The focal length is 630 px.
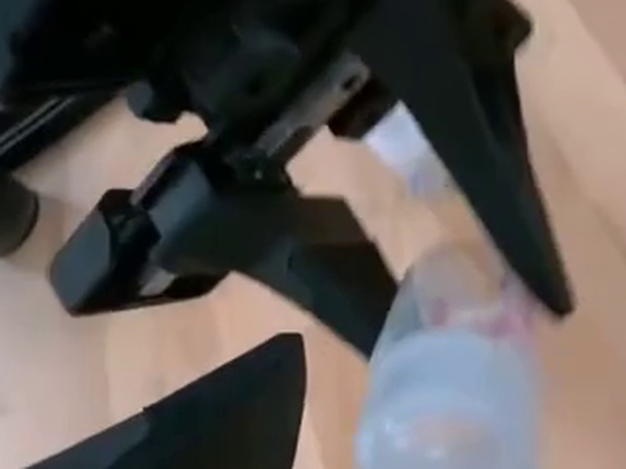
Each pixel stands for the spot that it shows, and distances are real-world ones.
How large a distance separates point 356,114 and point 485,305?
9.1 centimetres

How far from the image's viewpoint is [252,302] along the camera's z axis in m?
0.402

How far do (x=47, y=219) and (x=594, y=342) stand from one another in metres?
0.447

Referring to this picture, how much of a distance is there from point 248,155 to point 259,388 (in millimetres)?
96

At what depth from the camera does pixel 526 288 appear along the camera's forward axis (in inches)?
5.35

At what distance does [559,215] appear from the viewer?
309 mm

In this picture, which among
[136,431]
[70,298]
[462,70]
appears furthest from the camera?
[70,298]

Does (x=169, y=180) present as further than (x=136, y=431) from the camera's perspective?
Yes

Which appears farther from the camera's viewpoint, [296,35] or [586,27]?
[586,27]

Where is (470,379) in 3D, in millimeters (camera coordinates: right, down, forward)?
(25, 23, 96)

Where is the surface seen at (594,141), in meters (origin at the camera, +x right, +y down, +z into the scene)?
(0.148, -0.050, 0.314)

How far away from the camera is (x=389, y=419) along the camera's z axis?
97 millimetres

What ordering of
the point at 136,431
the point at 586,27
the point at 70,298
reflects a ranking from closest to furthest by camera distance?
the point at 136,431 < the point at 70,298 < the point at 586,27

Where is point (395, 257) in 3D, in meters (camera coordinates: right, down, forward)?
(0.048, 0.013, 0.356)

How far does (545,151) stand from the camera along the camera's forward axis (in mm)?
327

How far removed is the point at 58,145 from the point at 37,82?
491 millimetres

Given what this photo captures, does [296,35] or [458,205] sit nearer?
[296,35]

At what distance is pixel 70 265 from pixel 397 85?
0.104 m

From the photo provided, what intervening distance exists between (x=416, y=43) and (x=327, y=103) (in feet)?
0.143

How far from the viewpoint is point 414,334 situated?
11.6 centimetres

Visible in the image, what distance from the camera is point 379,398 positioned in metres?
0.102

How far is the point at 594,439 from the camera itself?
0.853 ft

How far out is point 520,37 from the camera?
0.157 m
